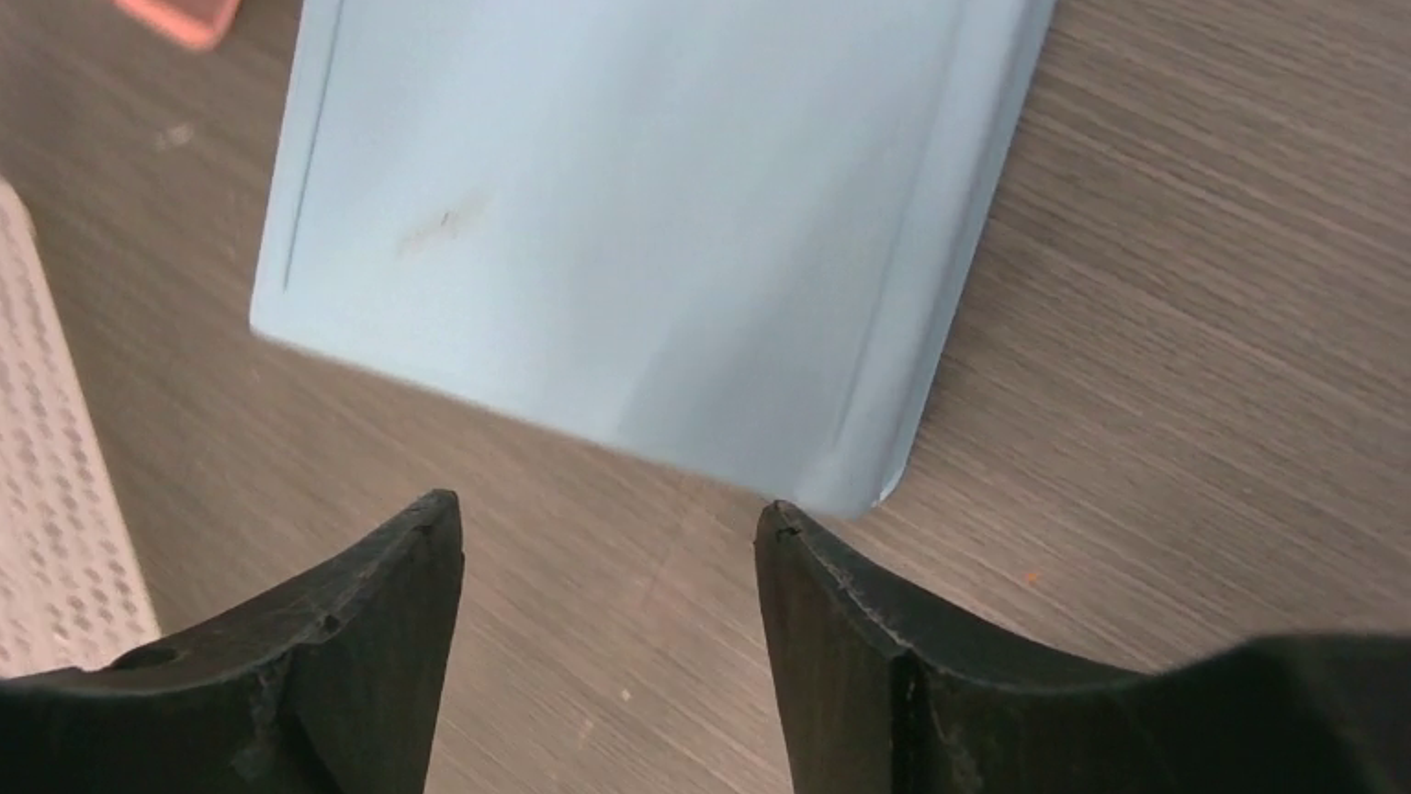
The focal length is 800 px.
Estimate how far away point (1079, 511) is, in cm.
24.9
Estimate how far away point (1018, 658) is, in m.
0.075
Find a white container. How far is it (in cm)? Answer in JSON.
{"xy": [634, 190], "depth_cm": 20.2}
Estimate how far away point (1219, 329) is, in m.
0.233
